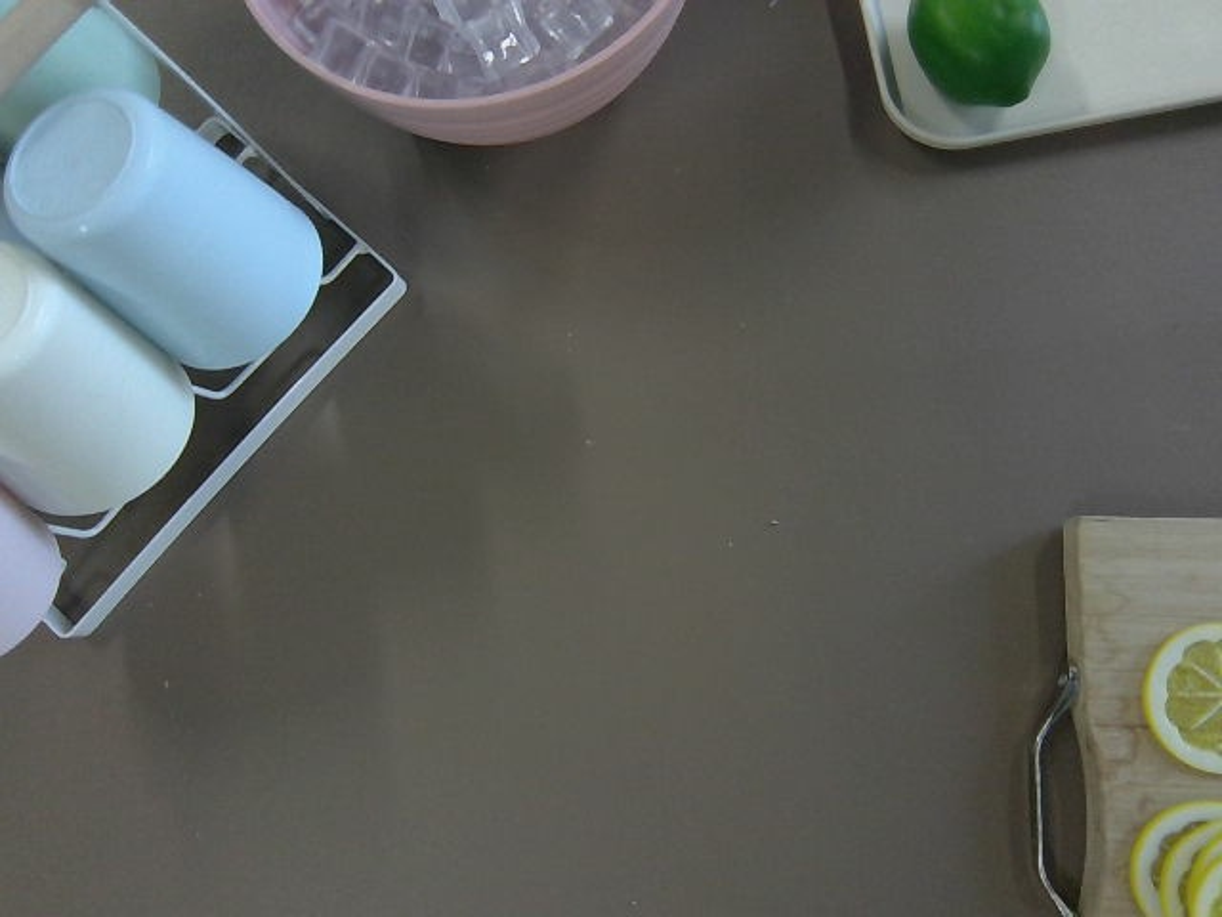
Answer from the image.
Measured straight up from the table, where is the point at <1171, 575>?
Its height is 0.6 inches.

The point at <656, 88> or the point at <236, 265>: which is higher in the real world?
It's the point at <236, 265>.

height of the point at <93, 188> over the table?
Its height is 6.5 inches.

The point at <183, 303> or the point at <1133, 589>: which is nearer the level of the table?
It's the point at <1133, 589>.

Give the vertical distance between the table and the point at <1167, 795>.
It's 0.7 inches up.

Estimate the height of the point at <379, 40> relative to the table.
Its height is 2.5 inches.

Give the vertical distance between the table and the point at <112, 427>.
Its height is 4.7 inches.

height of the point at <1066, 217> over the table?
Its height is 0.0 inches.

